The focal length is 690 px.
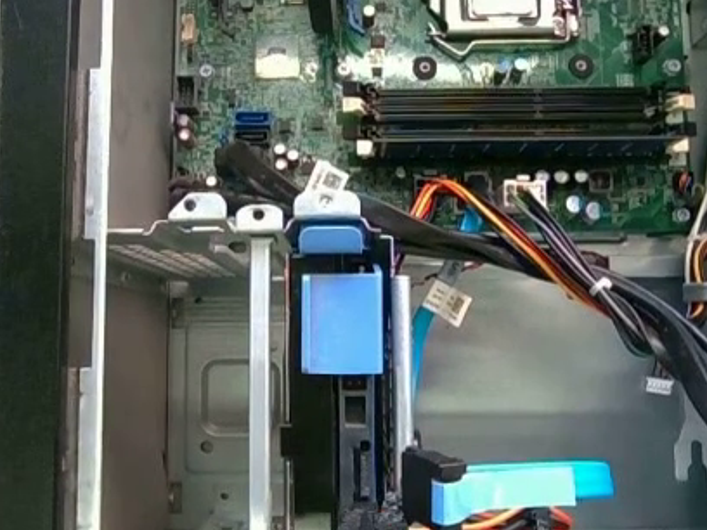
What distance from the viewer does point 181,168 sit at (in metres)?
0.317

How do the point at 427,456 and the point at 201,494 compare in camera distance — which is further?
the point at 201,494

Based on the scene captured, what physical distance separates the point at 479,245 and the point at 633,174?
0.361ft

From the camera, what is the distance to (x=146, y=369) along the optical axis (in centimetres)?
28.8

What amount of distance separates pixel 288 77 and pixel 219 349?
0.443 ft

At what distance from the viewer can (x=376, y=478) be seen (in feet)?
0.596

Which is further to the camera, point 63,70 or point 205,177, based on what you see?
point 205,177

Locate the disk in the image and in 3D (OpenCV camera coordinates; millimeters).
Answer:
[356, 445], at (1, 48, 180)

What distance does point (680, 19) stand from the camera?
0.336m

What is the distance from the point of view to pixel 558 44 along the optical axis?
332mm

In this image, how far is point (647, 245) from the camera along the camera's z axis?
13.05 inches

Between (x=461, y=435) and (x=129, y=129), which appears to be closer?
(x=129, y=129)

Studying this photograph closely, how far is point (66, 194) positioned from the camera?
16.5cm

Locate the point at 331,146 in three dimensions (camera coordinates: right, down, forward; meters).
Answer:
(-0.011, -0.056, 0.326)

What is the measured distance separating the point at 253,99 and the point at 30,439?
0.211 metres

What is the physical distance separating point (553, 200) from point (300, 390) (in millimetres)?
190

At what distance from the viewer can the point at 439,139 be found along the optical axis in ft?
0.964

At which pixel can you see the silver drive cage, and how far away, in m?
(212, 368), 0.329 m

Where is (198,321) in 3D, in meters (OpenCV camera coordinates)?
(-0.075, 0.027, 0.330)
